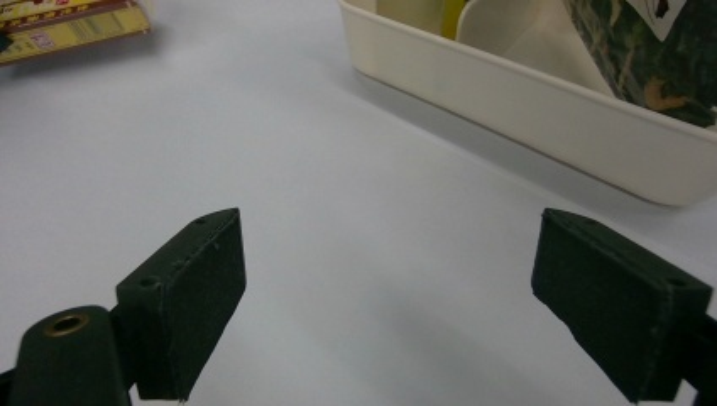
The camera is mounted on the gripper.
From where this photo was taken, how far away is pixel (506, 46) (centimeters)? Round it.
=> The camera is 25 cm from pixel (506, 46).
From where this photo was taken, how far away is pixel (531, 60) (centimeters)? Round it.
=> The camera is 25 cm from pixel (531, 60).
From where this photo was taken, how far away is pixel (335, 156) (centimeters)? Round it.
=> The camera is 21 cm from pixel (335, 156).
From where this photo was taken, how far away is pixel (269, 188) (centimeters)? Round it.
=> The camera is 20 cm from pixel (269, 188).
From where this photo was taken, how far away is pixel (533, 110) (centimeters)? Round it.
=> The camera is 18 cm from pixel (533, 110).
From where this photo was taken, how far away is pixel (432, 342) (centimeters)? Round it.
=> The camera is 14 cm from pixel (432, 342).
